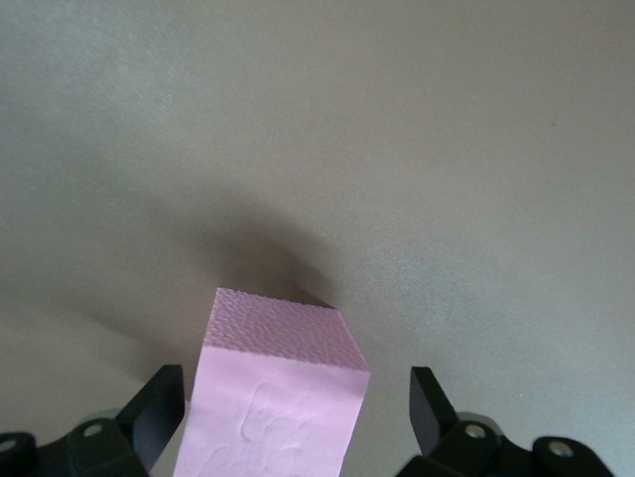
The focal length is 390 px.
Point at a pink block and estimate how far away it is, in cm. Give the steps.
Location: (283, 373)
Edge pixels: (196, 379), (356, 415)
Span in pixels = √((356 - 196)² + (415 - 379)²) = 164 px
Real span ≈ 5.9 cm
Depth = focal length × real span / span in pixels = 390 × 5.9 / 164 = 14.0 cm
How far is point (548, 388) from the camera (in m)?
0.228
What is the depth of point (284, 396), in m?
0.134
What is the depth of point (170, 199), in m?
0.172
